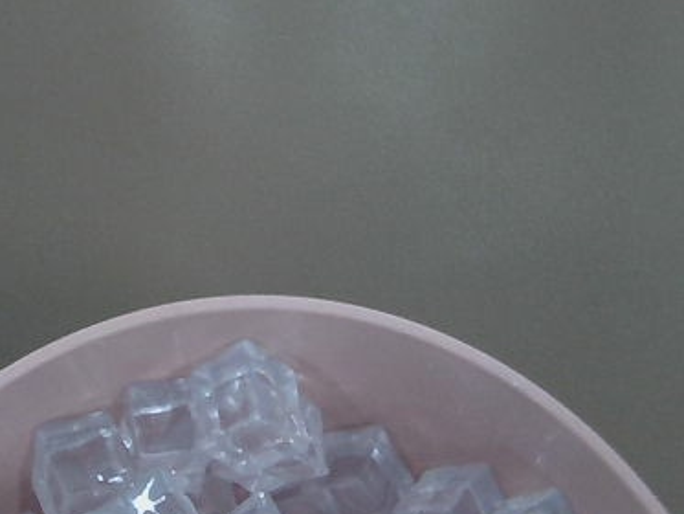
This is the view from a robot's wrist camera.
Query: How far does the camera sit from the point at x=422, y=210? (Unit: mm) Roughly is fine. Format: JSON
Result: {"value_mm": 324}
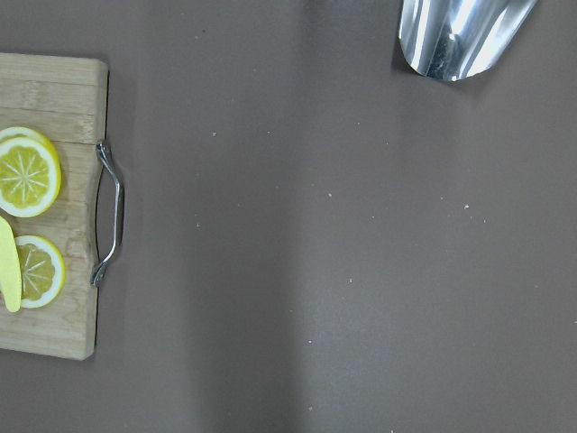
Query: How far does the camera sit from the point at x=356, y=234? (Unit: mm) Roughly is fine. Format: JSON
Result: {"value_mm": 325}
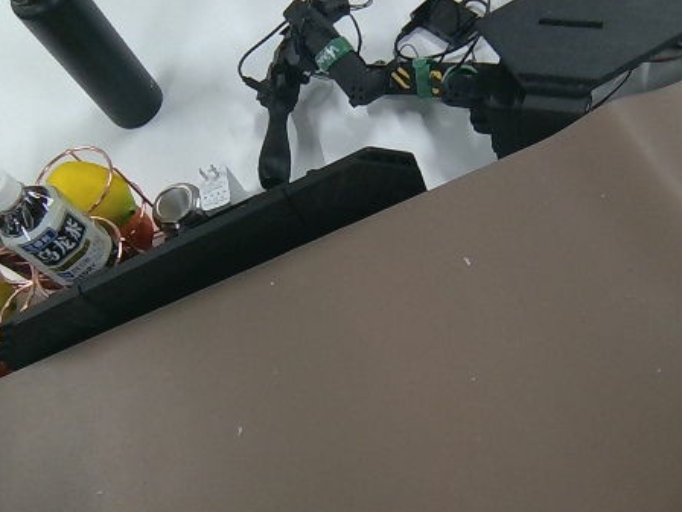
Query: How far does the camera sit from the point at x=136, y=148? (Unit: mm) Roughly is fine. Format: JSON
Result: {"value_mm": 851}
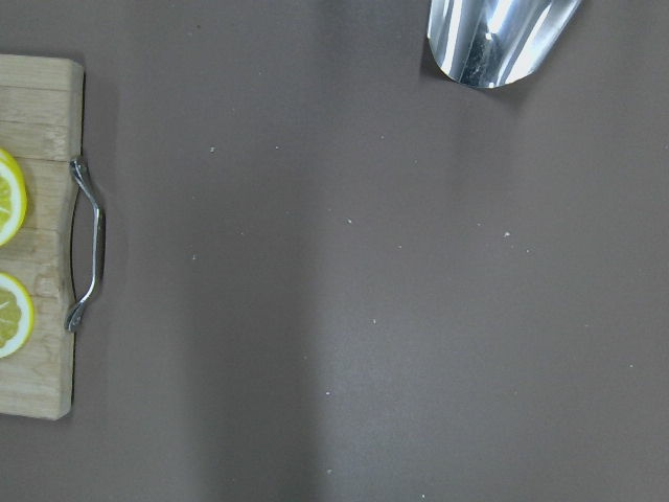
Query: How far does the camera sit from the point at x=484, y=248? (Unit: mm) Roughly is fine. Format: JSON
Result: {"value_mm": 318}
